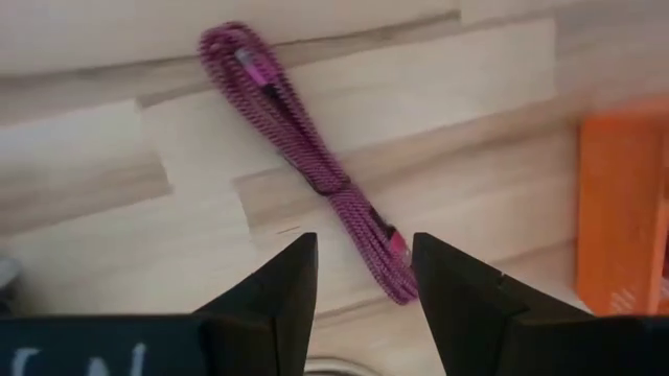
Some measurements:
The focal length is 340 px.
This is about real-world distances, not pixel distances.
The distance of the spot at (413, 146) from the spot at (643, 271) is about 5.0 inches.
The offset in depth of the spot at (218, 280) relative to the spot at (301, 303) is 4.0 inches.
Seen from the camera, the spot at (413, 146) lies at a depth of 6.9 inches.
The spot at (508, 153) is at a depth of 7.3 inches.
